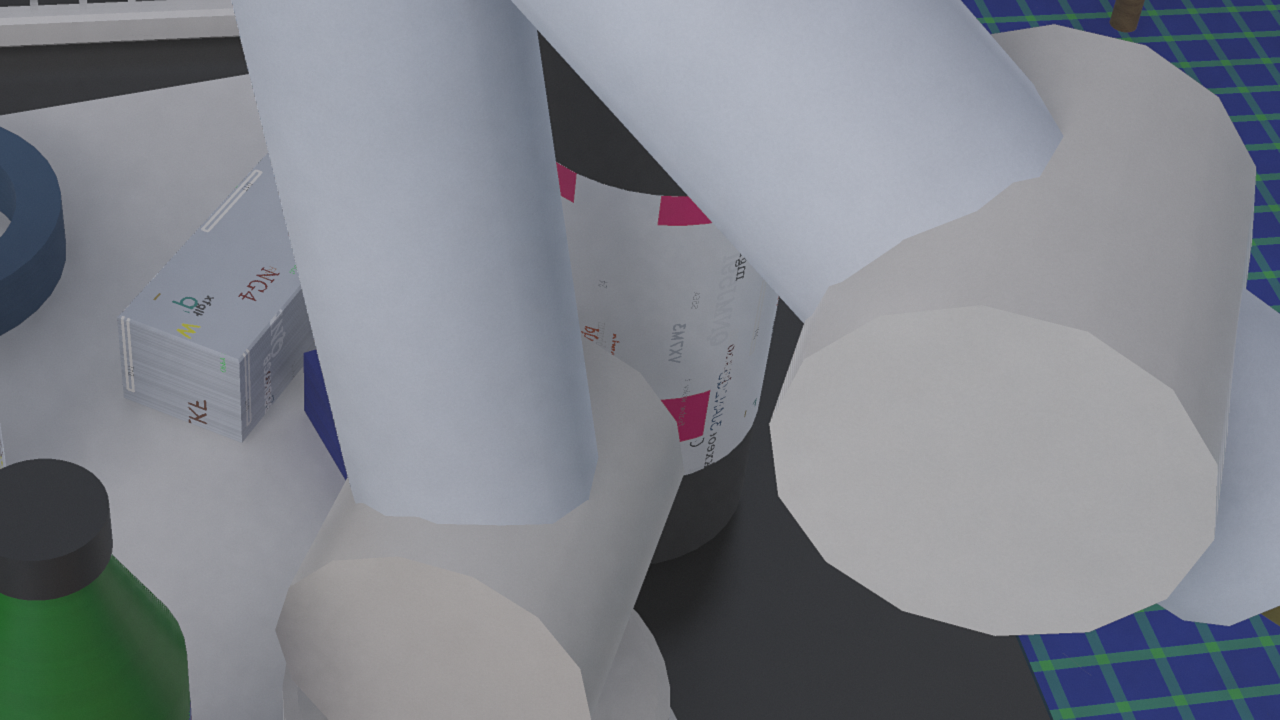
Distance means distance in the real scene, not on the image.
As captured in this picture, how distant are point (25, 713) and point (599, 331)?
0.721ft

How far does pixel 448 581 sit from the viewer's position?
547 mm

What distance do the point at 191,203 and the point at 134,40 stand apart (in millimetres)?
106

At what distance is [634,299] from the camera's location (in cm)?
64.7

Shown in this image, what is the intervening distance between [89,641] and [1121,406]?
235mm

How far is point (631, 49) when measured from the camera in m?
0.419

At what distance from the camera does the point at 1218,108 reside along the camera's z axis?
1.507 feet

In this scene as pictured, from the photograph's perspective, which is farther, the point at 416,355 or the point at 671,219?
the point at 671,219

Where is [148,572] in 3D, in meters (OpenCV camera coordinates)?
(-0.154, 0.067, 0.706)

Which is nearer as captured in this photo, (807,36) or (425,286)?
(807,36)

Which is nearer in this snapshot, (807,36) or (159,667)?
(807,36)

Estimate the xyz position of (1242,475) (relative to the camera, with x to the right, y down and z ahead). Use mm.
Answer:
(118, 23, 441)

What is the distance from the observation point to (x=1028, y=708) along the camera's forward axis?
70.4 cm

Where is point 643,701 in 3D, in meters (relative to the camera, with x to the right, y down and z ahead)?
(0.001, 0.098, 0.644)

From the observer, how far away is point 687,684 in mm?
698

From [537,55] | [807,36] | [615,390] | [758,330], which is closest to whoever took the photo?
[807,36]

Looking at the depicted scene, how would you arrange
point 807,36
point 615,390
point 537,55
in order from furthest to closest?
1. point 615,390
2. point 537,55
3. point 807,36

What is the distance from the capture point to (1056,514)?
0.423 metres

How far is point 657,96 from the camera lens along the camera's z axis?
1.389 ft

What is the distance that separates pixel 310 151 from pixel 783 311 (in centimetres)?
36.3

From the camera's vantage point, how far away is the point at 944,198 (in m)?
0.418

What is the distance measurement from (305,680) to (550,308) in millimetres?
130

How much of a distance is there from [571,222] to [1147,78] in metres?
0.222
